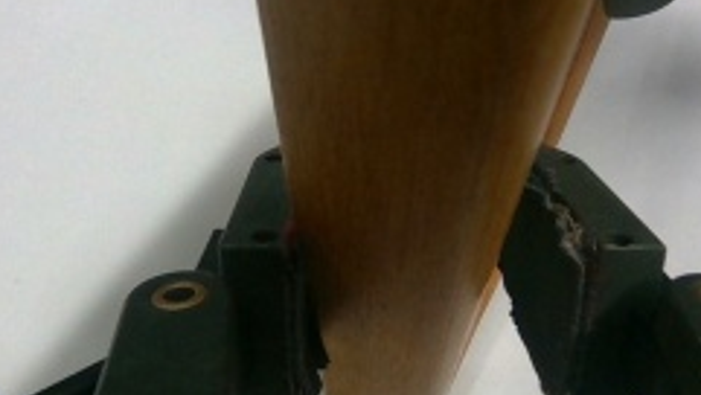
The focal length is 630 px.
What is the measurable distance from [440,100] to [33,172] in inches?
7.47

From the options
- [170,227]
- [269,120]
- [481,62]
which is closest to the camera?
[481,62]

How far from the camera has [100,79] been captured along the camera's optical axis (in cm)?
23.6

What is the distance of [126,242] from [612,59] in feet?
0.708

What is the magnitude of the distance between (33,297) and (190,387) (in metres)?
0.144

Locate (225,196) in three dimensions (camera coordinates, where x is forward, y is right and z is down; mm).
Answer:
(209, -41, -1)

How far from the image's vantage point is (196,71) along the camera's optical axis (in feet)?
0.799

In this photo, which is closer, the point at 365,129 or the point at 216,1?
the point at 365,129

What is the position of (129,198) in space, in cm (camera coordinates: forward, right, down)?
(20.5, -7.1, 0.0)

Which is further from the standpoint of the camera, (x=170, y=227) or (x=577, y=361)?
(x=170, y=227)

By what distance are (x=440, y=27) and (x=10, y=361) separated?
0.543 feet

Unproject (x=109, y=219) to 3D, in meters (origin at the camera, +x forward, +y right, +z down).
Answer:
(0.199, -0.076, 0.007)

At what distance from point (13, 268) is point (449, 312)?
6.01 inches

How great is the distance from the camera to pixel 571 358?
0.238 feet

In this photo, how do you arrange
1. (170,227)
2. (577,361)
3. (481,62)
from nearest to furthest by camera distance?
(481,62), (577,361), (170,227)

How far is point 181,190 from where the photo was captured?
0.686 ft

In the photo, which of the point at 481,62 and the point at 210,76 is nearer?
the point at 481,62

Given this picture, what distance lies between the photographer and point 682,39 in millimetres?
291

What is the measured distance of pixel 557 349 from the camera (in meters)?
0.076

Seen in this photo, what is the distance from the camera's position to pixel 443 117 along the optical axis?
54mm

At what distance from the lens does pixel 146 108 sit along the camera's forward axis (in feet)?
0.750

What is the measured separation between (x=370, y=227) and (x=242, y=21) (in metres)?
0.216

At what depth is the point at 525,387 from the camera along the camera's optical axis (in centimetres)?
18.0
